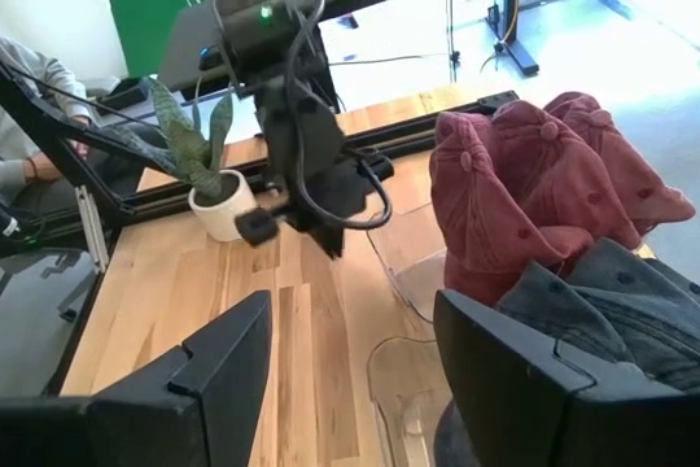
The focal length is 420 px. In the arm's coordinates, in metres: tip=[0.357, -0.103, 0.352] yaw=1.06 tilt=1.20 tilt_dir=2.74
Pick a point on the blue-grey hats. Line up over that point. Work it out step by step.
Blue-grey hats: pixel (624, 326)
Spot straight below the gripper: below the image
Gap right in the image ≈ 0.141 m
Gap up in the image ≈ 0.089 m
Image right, in the arm's axes = (cos(yaw), sin(yaw)) = (cos(1.06), sin(1.06)) = (0.489, 0.872)
Image up, in the arm's axes = (-sin(yaw), cos(yaw)) = (-0.872, 0.489)
Move = gap right * image right + gap up * image up = 0.141 * (0.489, 0.872) + 0.089 * (-0.872, 0.489) = (-0.009, 0.166) m
Target = tip + move = (0.357, -0.103) + (-0.009, 0.166) = (0.348, 0.063) m
Distance to move = sqrt((-0.009)^2 + 0.166^2) = 0.166 m
Lined up already (within 0.02 m)? 0.166 >= 0.02, so no
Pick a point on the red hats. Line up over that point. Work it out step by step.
Red hats: pixel (546, 183)
Spot straight below the gripper: below the image
Gap right in the image ≈ 0.146 m
Gap up in the image ≈ 0.234 m
Image right, in the arm's axes = (cos(yaw), sin(yaw)) = (cos(1.06), sin(1.06)) = (0.489, 0.872)
Image up, in the arm's axes = (-sin(yaw), cos(yaw)) = (-0.872, 0.489)
Move = gap right * image right + gap up * image up = 0.146 * (0.489, 0.872) + 0.234 * (-0.872, 0.489) = (-0.133, 0.242) m
Target = tip + move = (0.357, -0.103) + (-0.133, 0.242) = (0.224, 0.139) m
Distance to move = sqrt((-0.133)^2 + 0.242^2) = 0.276 m
Lined up already (within 0.02 m)? 0.276 >= 0.02, so no
